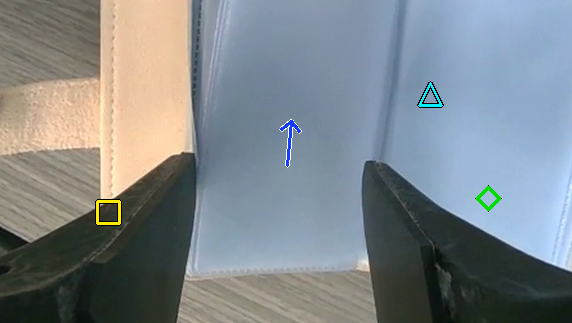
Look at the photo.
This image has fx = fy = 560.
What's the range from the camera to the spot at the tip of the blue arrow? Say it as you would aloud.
One hundred fifty-nine millimetres
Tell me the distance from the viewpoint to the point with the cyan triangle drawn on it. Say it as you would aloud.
One hundred fifty-six millimetres
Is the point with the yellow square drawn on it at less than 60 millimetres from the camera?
Nope
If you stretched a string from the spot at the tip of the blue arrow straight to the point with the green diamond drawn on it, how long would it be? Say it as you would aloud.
Sixty-two millimetres
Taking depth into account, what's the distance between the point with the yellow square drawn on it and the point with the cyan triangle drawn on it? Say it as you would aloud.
Ninety-five millimetres
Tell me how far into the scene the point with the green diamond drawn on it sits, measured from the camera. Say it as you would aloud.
One hundred sixty-three millimetres
